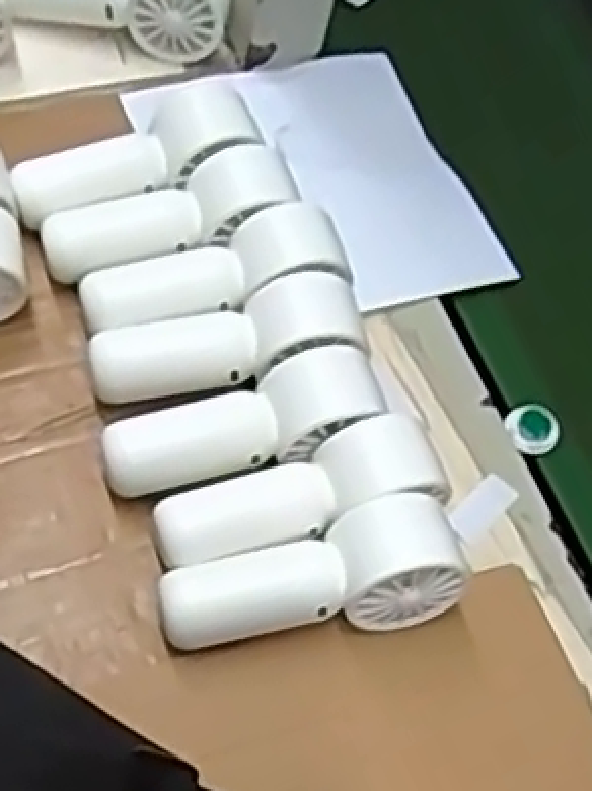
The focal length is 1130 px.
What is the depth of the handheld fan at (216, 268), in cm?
47.4
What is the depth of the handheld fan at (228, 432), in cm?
44.1
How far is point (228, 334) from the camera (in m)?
0.44
